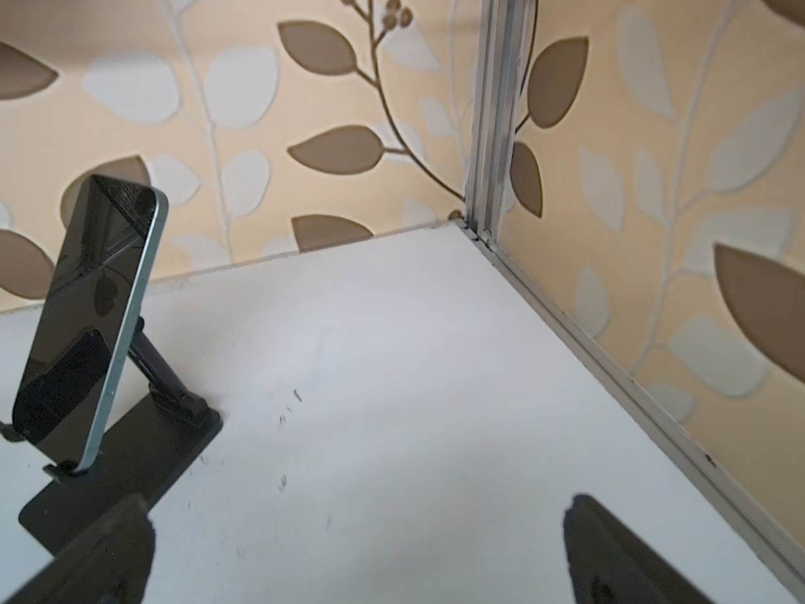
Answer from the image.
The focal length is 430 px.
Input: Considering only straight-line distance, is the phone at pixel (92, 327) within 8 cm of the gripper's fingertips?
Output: No
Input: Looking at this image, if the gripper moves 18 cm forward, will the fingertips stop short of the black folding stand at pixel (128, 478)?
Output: No
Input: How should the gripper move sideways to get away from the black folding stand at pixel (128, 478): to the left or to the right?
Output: Right
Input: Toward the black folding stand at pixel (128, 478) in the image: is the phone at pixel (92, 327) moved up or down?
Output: Down
